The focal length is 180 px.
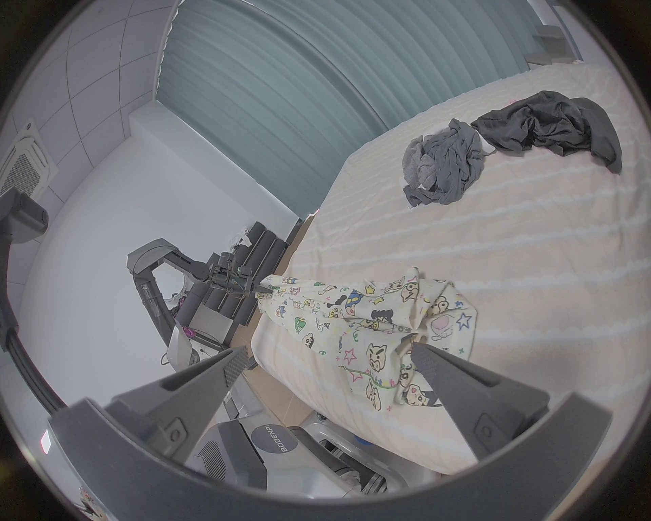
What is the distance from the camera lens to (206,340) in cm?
172.5

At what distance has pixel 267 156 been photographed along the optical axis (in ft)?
6.029

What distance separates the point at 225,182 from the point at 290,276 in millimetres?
1922

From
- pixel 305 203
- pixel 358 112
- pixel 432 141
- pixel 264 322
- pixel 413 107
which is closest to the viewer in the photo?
pixel 432 141

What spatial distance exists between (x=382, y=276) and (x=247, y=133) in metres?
2.158

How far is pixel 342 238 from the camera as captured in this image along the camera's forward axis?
60.7 cm

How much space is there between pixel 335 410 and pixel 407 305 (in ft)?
0.779

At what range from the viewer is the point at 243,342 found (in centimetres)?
179.4

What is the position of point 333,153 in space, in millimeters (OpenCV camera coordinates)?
(85, -1075, 1606)

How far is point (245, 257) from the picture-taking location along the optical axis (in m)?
1.995

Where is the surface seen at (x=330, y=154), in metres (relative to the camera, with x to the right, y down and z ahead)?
(0.055, -1.083, 1.624)

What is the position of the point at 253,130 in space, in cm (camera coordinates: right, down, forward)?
(-78.1, -142.6, 156.6)

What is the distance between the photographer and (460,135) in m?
0.317

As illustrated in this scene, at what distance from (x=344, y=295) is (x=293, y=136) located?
71.54 inches

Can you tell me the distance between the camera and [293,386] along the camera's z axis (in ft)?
1.251

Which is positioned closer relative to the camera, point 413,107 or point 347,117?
point 413,107

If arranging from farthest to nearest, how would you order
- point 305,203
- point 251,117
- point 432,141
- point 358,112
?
point 305,203 > point 251,117 > point 358,112 > point 432,141

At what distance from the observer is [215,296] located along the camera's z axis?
1701 mm

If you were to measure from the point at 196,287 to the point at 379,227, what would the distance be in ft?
6.273

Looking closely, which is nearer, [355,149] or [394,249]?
[394,249]

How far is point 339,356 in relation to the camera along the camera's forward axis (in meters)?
0.307

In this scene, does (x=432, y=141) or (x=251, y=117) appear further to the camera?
(x=251, y=117)

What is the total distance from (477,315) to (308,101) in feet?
5.912
